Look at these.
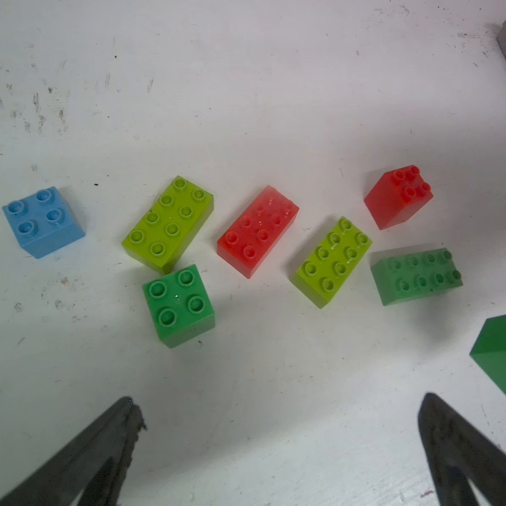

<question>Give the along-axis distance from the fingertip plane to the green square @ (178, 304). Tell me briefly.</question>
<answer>Something like 0.067 metres.</answer>
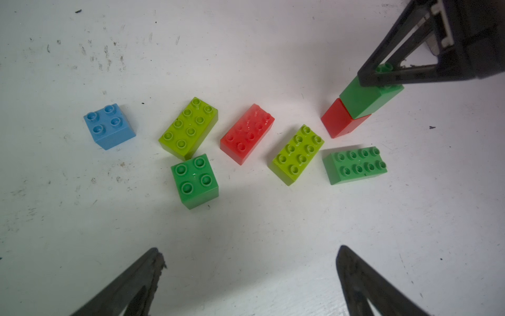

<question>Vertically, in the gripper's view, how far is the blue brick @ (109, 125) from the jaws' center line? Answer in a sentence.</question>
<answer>Shift 0.033 metres up to line up.</answer>
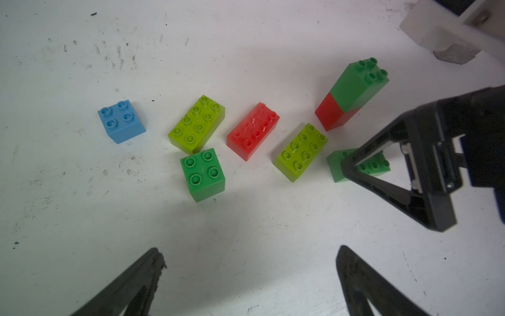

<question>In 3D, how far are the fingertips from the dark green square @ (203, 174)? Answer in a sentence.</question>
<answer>Distance is 0.080 metres.</answer>
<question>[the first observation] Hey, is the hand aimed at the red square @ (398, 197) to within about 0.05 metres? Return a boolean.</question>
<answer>False</answer>
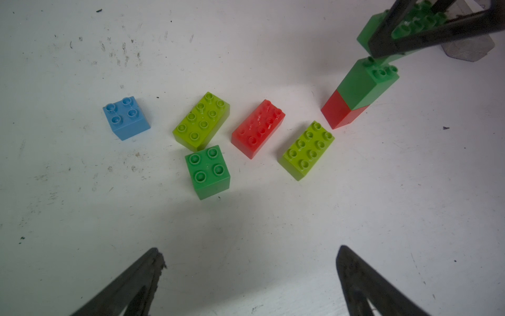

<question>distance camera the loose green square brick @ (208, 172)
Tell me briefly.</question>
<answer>Estimated at 0.152 metres.</answer>
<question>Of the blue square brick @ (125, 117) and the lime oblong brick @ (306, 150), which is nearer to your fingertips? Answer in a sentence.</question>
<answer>I'd say the lime oblong brick.</answer>
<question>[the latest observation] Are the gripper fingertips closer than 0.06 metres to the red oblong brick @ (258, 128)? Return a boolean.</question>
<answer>False</answer>
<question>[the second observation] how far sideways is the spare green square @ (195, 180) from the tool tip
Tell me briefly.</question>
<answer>0.046 metres left.</answer>
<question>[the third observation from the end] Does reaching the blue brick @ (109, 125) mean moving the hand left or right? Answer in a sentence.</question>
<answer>It's left for the blue brick @ (109, 125).</answer>
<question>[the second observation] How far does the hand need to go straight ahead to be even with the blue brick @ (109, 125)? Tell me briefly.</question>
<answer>0.108 metres.</answer>
